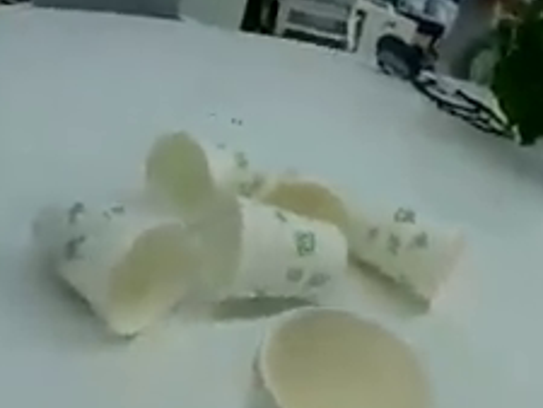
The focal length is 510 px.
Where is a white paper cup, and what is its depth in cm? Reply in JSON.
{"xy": [261, 249], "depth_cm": 30.9}
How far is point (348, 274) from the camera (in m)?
0.411
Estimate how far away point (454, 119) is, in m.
0.969
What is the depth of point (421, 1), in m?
4.928
